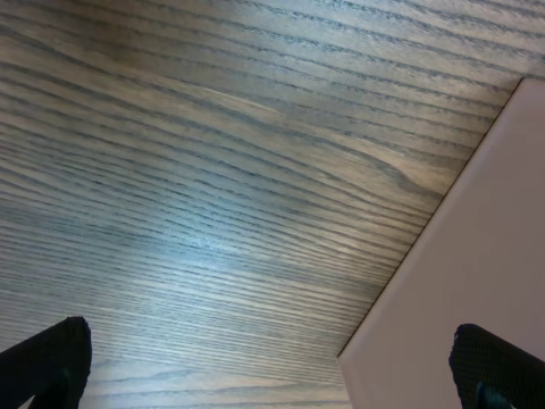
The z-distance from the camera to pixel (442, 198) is 18.1 cm.
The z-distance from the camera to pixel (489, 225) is 15.1 cm.
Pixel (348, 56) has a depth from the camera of 14.2 cm.
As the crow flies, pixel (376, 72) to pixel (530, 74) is 6.8 cm.
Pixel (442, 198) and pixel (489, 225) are 3.3 cm apart.
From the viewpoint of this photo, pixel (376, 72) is 14.7 cm away.
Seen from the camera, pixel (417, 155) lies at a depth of 16.8 cm.
